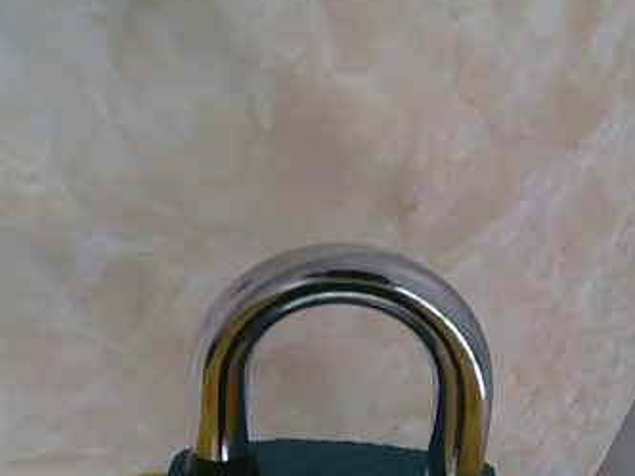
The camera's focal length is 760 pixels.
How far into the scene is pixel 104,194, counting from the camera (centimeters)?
approx. 19.4 centimeters
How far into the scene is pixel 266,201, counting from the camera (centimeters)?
approx. 23.5 centimeters
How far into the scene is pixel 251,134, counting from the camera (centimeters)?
approx. 22.1 centimeters
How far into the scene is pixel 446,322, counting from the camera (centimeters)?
approx. 7.8 centimeters
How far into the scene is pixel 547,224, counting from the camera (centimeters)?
approx. 37.1 centimeters
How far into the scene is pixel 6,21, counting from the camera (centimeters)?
approx. 16.3 centimeters
